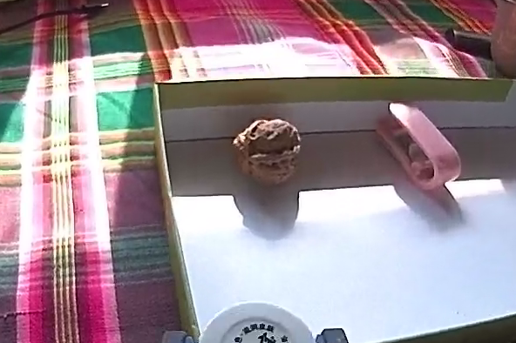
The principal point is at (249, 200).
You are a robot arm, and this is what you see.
Question: Where in 3D space is the walnut, relative to the camera? Use the camera axes x right, y down, z forward and give the answer in centimetres.
Answer: [0.6, -2.9, 23.2]

Question: Hey, could you tell me where the pink clip sits relative to the gripper camera? Give me x, y, z in centimetres, with the axes defined as x right, y down, z forward.
Answer: [8.4, -2.9, 26.0]

